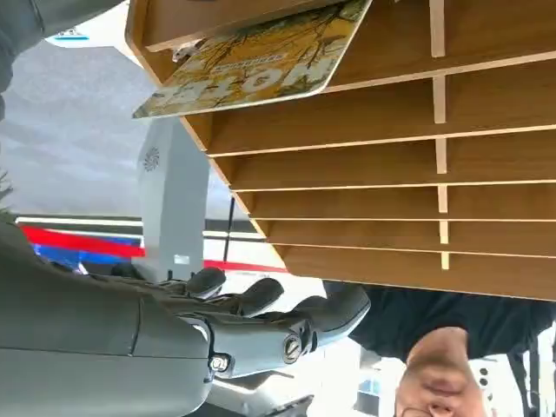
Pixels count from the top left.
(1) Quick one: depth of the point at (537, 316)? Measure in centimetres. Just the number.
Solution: 79.0
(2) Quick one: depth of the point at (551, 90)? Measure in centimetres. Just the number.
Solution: 12.0
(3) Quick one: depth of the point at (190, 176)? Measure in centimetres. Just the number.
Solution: 137.9
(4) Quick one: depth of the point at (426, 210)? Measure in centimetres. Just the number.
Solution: 17.2
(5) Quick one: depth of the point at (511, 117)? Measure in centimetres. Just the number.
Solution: 12.2
